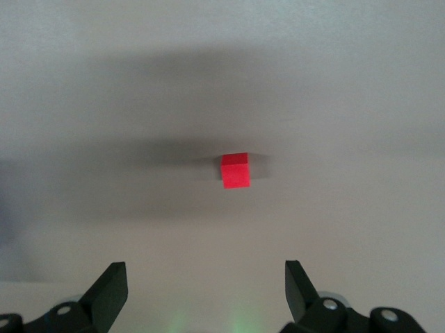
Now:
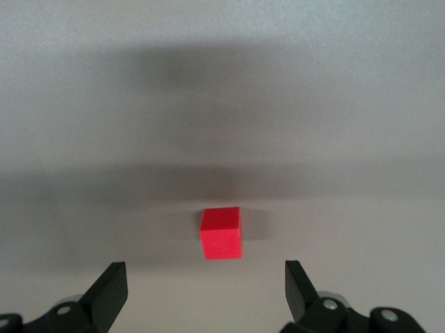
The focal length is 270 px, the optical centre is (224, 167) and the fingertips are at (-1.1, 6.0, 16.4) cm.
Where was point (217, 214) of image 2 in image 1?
[231, 157]
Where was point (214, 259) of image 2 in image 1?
[230, 187]
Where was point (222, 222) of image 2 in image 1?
[235, 160]
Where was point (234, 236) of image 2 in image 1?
[245, 169]
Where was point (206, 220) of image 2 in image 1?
[224, 160]
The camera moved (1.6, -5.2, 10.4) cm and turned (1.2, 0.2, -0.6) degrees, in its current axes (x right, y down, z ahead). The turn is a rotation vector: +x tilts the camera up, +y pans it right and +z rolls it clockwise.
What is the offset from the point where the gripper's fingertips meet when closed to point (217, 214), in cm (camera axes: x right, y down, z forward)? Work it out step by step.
Match in image 1: (231, 157)
Lens distortion: small
Without the rotation = (231, 157) rotated by (-1.2, -0.2, 0.6) degrees = (230, 163)
Shift in y = 163 - 214 = -51 px
Pixels from centre = 163 - 167 = -4 px
Depth = (focal length × move down - pixels from centre × move ahead) / shift = (270 × (-5.2) - (-4) × 10.4) / (-51) = (-1404 - (-41.6)) / (-51) = -1362.4 / (-51) = 26.7 cm
Right of the camera = (x - centre x) × depth / focal length = (217 - 224) × 26.7 / 270 = -0.7 cm
Down from the camera = (y - centre y) × depth / focal length = (214 - 167) × 26.7 / 270 = 4.6 cm
From the fingertips = (right, down, depth) - fingertips = (-0.7, 4.6, 26.7) - (-1.1, 6.0, 16.4) = (0.4, -1.4, 10.3) cm
Would closing now pinch that exact spot? no
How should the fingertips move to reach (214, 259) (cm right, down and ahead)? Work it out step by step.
Match in image 1: (230, 187)
Lens distortion: small
Without the rotation = (230, 187) rotated by (-1.2, -0.2, 0.6) degrees = (229, 193)
Shift in y = 193 - 259 = -66 px
Pixels from centre = 193 - 167 = 26 px
Depth = (focal length × move down - pixels from centre × move ahead) / shift = (270 × (-5.2) - 26 × 10.4) / (-66) = (-1404 - 270.4) / (-66) = -1674.4 / (-66) = 25.4 cm
Right of the camera = (x - centre x) × depth / focal length = (214 - 224) × 25.4 / 270 = -0.9 cm
Down from the camera = (y - centre y) × depth / focal length = (259 - 167) × 25.4 / 270 = 8.7 cm
From the fingertips = (right, down, depth) - fingertips = (-0.9, 8.7, 25.4) - (-1.1, 6.0, 16.4) = (0.2, 2.7, 9.0) cm
Would closing now pinch that exact spot? no
